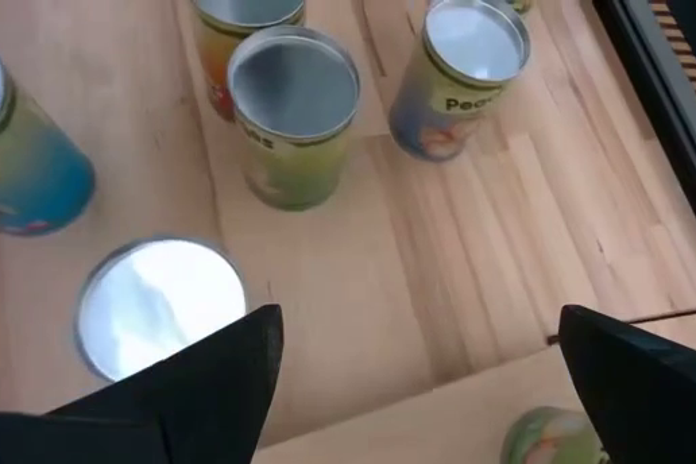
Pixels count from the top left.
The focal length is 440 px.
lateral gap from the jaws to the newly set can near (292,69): 61 mm left
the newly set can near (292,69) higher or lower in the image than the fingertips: higher
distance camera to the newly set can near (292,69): 229 mm
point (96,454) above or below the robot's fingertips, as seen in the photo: below
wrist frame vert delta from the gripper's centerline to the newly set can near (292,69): 62 mm up
